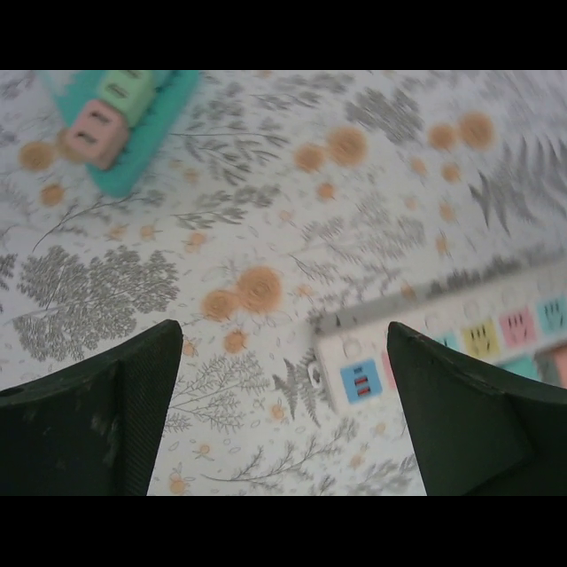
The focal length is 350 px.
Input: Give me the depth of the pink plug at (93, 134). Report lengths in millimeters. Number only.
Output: 255
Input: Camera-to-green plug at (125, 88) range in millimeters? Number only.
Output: 260
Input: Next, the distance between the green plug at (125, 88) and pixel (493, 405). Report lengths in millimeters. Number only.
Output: 303
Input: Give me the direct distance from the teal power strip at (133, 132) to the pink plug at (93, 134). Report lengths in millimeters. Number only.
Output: 51
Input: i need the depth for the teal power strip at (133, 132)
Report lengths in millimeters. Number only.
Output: 300
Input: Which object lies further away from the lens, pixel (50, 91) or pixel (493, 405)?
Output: pixel (50, 91)
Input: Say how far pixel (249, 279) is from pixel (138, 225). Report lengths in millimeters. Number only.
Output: 118
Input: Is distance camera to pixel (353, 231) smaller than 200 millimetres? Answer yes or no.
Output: No
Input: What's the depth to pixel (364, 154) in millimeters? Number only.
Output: 359
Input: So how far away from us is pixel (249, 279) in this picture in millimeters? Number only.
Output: 344
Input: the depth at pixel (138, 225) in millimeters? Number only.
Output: 333
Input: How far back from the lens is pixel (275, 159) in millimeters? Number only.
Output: 349
